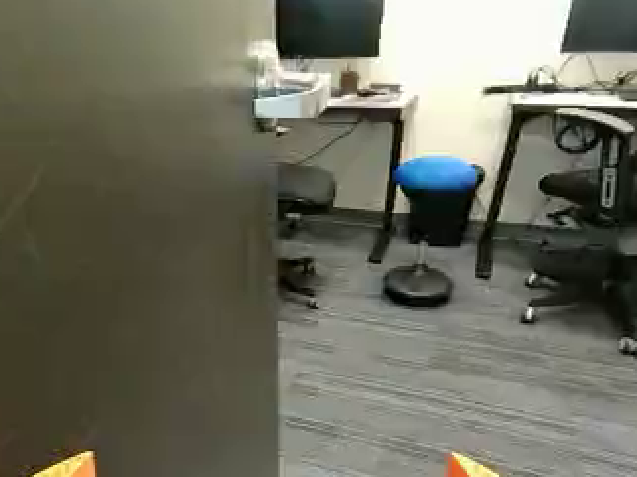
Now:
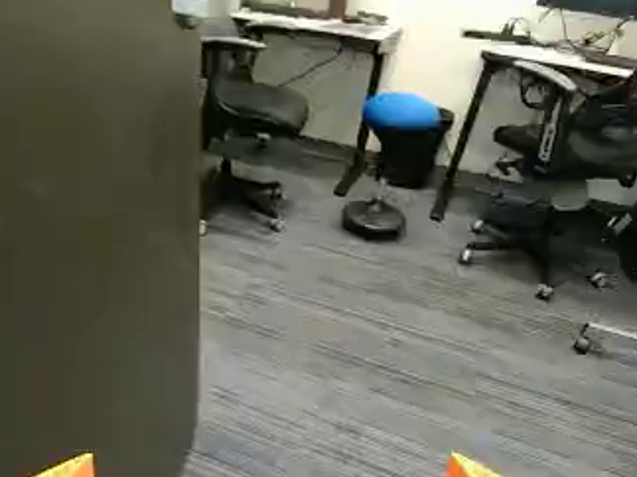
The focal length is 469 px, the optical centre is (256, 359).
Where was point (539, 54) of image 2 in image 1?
[577, 99]
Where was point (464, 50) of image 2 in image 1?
[489, 105]
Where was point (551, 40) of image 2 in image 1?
[579, 84]
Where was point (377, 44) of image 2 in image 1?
[399, 112]
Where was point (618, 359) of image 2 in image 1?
out of view
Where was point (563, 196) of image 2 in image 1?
[629, 240]
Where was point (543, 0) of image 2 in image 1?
[567, 47]
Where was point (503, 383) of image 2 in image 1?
[614, 466]
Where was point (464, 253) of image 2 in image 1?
[526, 311]
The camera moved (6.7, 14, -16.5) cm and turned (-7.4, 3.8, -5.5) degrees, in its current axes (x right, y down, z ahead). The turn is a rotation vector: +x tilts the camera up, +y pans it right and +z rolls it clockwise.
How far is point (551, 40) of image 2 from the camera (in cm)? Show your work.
Same point in image 1: (579, 84)
Lens distortion: small
Corrected for the turn = (579, 84) rotated by (7.4, -3.8, 5.5) degrees = (588, 44)
Shift in x = 588 − 551 = 37 px
Pixels from centre = 588 − 256 = 332 px
Depth = (focal length × move right − pixels from centre × move ahead) ÷ shift = (469 × 6.7 − 332 × (-16.5)) ÷ 37 = (3142.3 − (-5478)) ÷ 37 = 8620.3 ÷ 37 = 233.0 cm
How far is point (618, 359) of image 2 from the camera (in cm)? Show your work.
Same point in image 1: out of view, so can't triangulate
Estimated depth ≈ 173.8 cm
